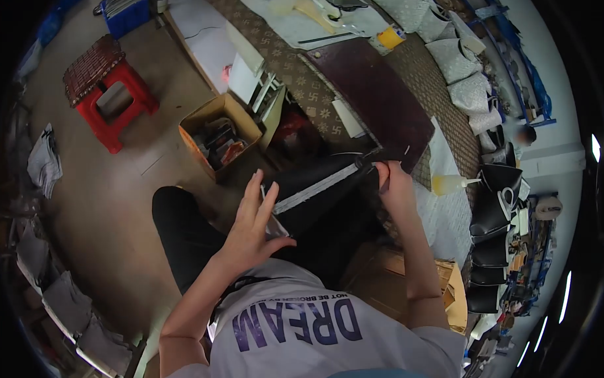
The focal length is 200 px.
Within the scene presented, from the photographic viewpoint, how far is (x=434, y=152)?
623mm

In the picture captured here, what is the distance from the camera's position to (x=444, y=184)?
540 mm

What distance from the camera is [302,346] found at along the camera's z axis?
18.6 centimetres

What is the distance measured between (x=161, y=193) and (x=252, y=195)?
481mm

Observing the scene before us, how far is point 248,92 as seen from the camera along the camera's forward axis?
0.674 metres

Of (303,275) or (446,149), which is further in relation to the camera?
(446,149)

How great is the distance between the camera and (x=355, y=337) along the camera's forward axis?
0.670 feet

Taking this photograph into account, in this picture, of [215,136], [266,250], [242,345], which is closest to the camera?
[242,345]

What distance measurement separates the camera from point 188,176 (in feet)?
2.997

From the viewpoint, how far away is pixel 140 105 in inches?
31.23

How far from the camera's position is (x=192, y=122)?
29.02 inches

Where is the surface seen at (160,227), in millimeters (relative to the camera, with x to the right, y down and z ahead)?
(-418, 111, 482)

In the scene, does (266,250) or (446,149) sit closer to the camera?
(266,250)

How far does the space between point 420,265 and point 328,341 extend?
228 mm

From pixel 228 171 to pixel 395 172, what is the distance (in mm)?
829

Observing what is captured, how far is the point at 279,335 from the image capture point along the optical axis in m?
0.193

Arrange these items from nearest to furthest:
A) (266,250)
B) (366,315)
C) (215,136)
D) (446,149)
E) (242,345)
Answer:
(242,345), (366,315), (266,250), (446,149), (215,136)

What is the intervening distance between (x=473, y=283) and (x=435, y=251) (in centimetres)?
63.5

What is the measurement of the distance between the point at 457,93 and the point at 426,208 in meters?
0.765

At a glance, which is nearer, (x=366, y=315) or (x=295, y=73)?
(x=366, y=315)

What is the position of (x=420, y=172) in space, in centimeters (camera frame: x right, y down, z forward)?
(36.6, -5.2, 55.1)

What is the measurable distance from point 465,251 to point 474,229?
128 millimetres

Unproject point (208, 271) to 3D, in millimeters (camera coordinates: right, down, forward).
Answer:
(-158, 138, 295)
